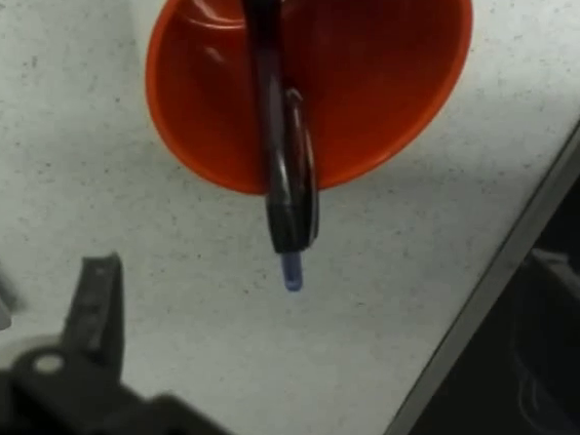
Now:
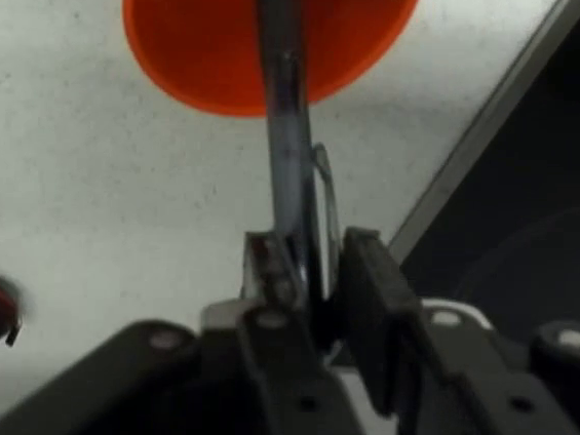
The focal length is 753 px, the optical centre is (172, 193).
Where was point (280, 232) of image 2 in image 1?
moved
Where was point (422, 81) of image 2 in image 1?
[479, 151]
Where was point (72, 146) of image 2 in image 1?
[114, 235]
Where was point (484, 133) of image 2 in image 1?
[548, 202]
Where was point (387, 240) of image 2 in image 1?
[449, 320]
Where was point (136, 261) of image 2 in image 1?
[182, 353]
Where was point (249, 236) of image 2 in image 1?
moved
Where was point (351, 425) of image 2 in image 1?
on the gripper
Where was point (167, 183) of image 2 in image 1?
[214, 269]
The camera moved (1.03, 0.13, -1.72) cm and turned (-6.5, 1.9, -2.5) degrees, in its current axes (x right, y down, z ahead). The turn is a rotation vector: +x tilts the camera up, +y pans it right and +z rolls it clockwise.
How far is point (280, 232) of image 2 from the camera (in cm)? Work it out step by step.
In image 1: it moved, so can't triangulate
Estimated depth ~ 17.5 cm
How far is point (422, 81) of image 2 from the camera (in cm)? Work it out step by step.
In image 1: (479, 151)
Lens distortion: small
With the camera's turn undone = (479, 151) rotated by (6.5, -1.9, 2.5) degrees = (457, 78)
Shift in x = 457 - 422 = 35 px
Pixels from centre = 457 - 172 = 285 px
Depth = (focal length * move right - pixels from centre * move ahead) / shift = (753 * 1.03 - 285 * (-1.72)) / 35 = (775.59 - (-490.2)) / 35 = 1265.79 / 35 = 36.2 cm
